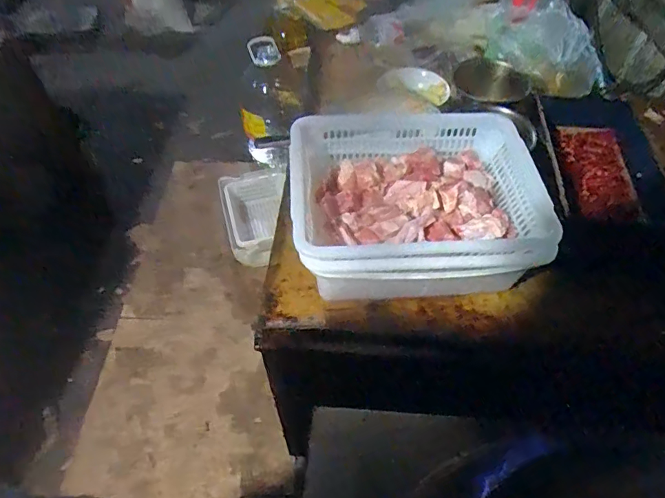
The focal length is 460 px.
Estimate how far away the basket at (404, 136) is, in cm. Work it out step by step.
Opposite edges: (289, 206), (554, 207)
Physical span: about 38.7 cm
Span in pixels = sqrt((554 - 289)^2 + (207 - 206)^2) = 265 px
Distance = focal length * physical span / span in pixels = 460 * 38.7 / 265 = 67.2 cm
